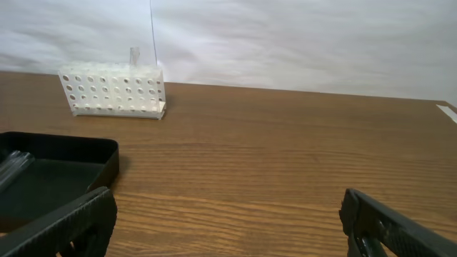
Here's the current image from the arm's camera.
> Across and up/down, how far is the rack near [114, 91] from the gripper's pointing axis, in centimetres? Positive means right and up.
-22.3, -7.2
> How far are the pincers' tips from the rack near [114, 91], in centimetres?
42.3
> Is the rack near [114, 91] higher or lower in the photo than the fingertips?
higher
